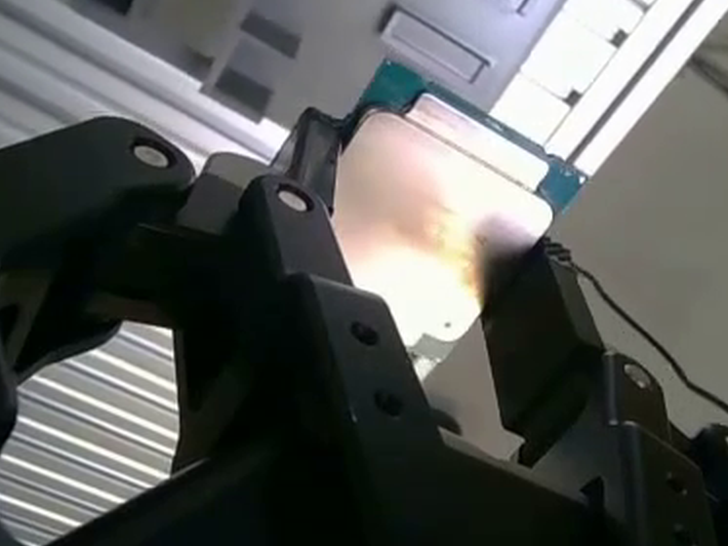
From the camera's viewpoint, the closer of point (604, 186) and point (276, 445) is point (276, 445).
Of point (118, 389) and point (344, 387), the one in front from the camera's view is point (344, 387).
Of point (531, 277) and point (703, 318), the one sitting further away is point (703, 318).
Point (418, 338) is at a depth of 15.8 cm.
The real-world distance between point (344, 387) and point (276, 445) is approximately 1.0 cm.
